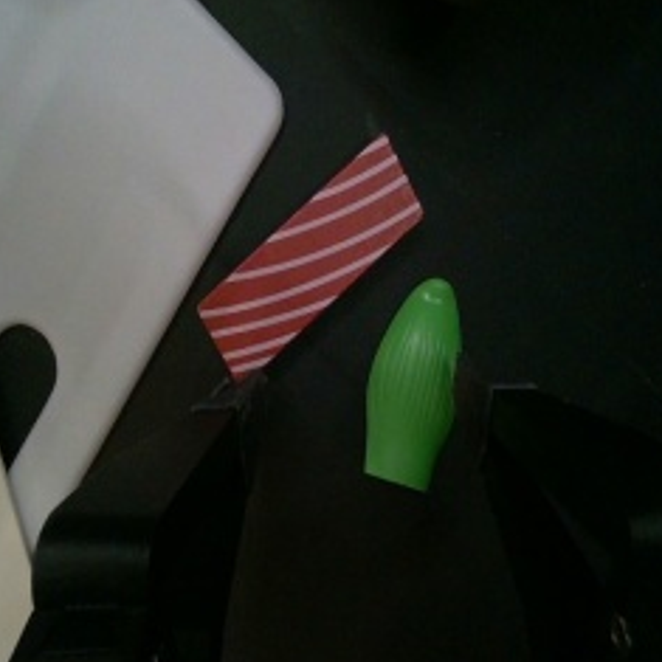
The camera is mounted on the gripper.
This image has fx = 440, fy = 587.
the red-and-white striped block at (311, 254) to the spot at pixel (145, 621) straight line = 10.2 cm.
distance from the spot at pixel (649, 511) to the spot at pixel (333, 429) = 10.5 cm.
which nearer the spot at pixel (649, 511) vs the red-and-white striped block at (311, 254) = The spot at pixel (649, 511).
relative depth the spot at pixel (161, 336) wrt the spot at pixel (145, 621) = 8.5 cm.
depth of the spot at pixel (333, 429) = 16.2 cm.
